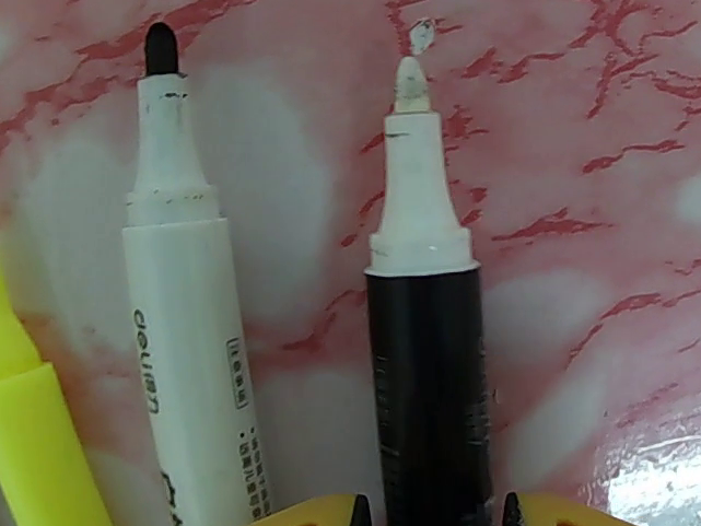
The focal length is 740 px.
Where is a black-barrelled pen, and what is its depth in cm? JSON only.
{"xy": [428, 382], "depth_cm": 8.7}
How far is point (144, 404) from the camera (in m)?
0.100
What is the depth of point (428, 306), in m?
0.087
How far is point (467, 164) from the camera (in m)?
0.102
